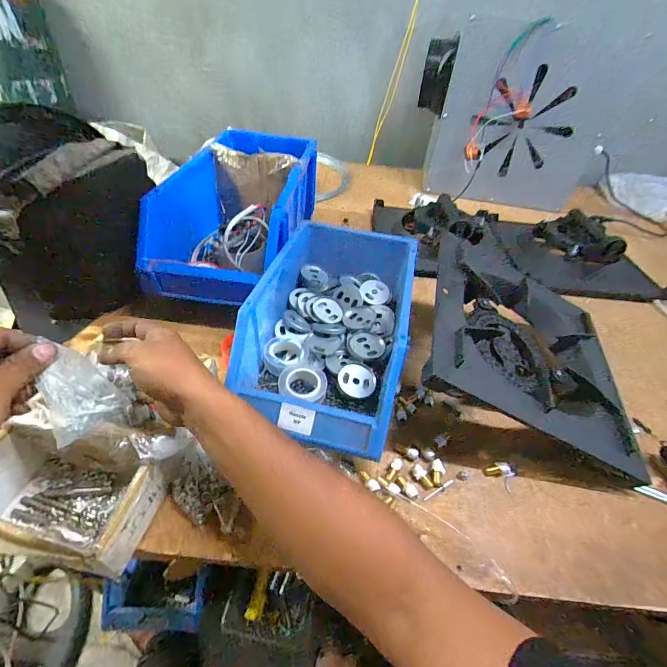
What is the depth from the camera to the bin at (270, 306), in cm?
51.1
